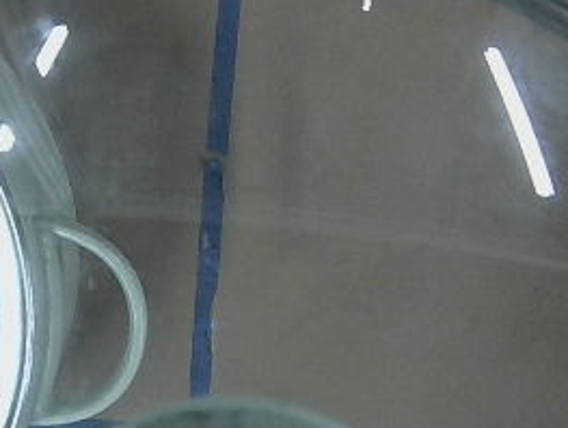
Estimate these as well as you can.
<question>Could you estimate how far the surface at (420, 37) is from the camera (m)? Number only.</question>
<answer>0.439</answer>
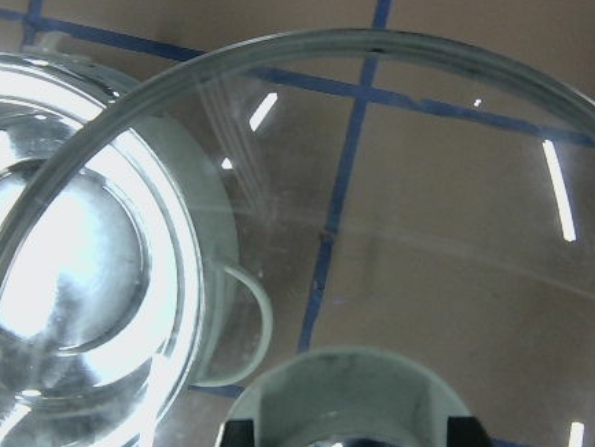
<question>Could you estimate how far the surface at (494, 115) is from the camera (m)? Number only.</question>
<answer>0.435</answer>
